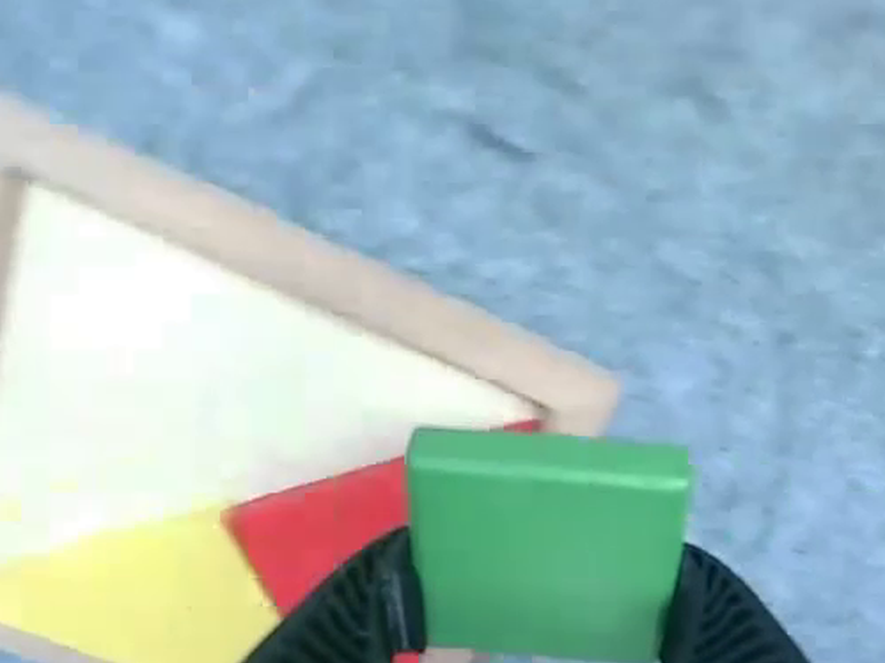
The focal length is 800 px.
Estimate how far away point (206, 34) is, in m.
0.137
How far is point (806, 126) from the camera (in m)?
0.142
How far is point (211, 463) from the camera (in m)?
0.166
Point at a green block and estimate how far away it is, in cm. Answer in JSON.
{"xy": [545, 536], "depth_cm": 11.2}
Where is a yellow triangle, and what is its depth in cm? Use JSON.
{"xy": [164, 601], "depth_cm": 17.1}
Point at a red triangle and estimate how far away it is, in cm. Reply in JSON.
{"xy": [297, 532], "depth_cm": 16.4}
